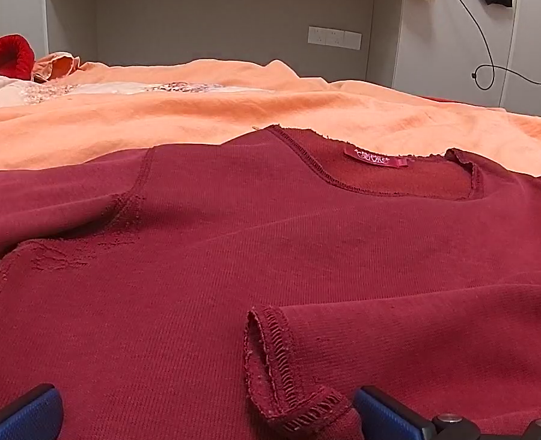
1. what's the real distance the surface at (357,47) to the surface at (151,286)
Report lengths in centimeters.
Straight line: 208.9 cm.
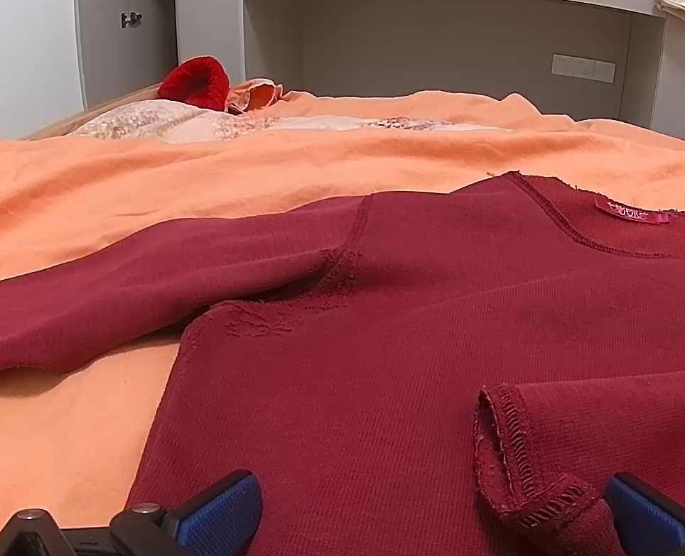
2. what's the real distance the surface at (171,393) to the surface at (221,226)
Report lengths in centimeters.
Straight line: 14.6 cm.
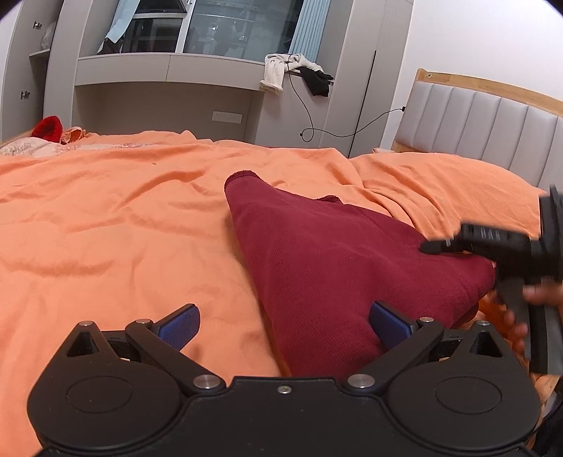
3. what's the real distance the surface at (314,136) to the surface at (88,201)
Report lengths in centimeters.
Straight line: 170.8 cm.
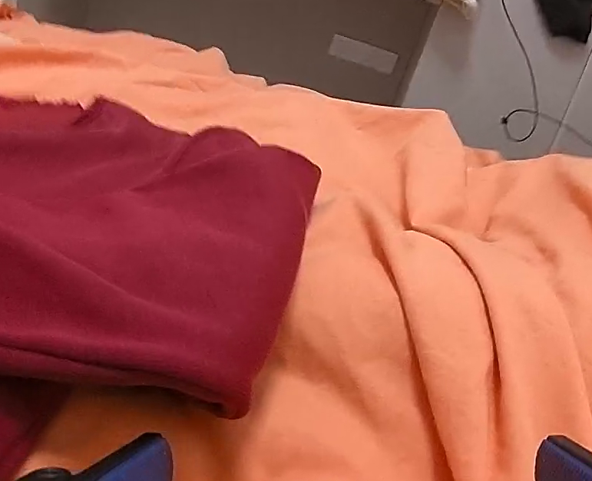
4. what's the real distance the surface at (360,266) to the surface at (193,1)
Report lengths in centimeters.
Straight line: 209.5 cm.
